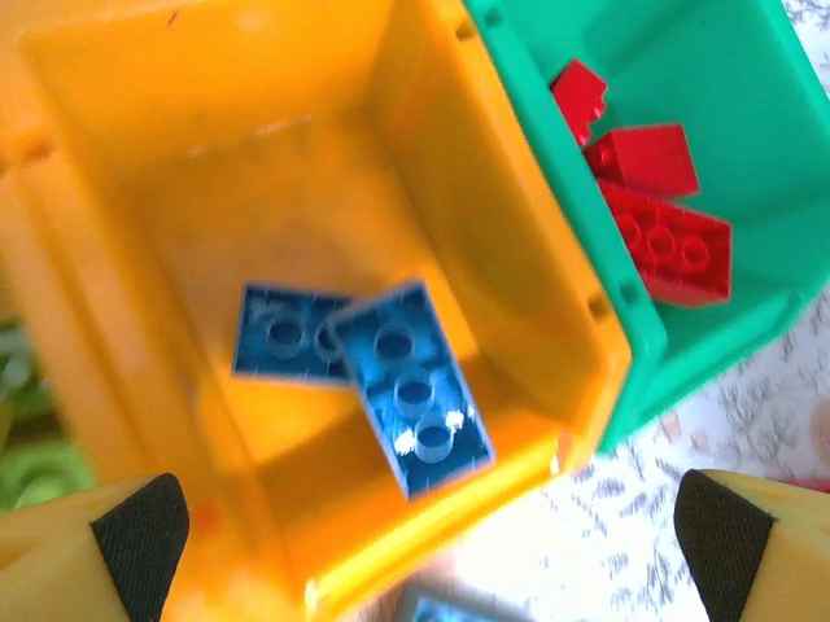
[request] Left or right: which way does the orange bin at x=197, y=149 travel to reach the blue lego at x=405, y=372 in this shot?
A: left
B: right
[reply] B
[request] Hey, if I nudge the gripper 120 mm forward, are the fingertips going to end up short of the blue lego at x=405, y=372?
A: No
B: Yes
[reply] A
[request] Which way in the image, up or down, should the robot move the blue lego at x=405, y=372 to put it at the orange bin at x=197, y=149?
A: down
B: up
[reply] B
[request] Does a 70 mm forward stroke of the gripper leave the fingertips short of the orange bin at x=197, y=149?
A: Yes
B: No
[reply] A
